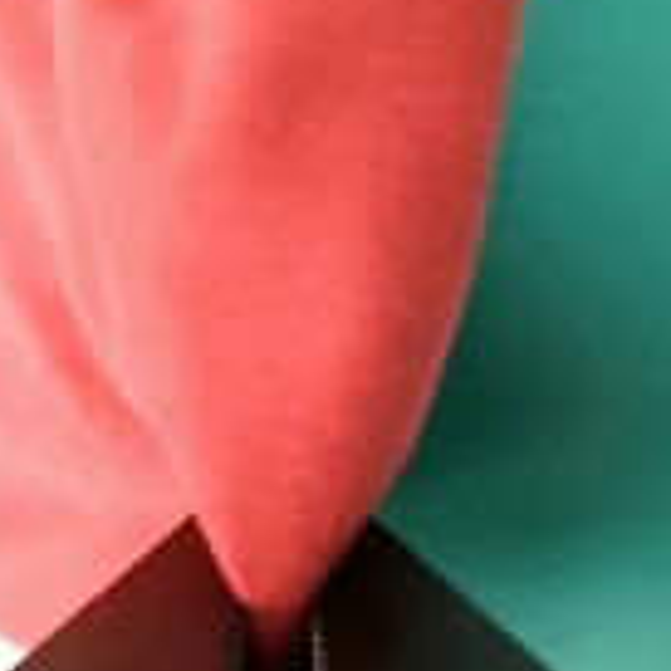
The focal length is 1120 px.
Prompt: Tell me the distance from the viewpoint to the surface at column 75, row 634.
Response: 11.3 cm

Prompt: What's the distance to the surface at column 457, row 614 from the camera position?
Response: 12.4 cm

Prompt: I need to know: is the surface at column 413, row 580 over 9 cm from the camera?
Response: yes

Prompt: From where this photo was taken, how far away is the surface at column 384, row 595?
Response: 12.8 cm

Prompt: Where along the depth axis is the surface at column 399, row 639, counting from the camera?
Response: 11.7 cm

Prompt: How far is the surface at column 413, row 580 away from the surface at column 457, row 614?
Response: 0.8 cm

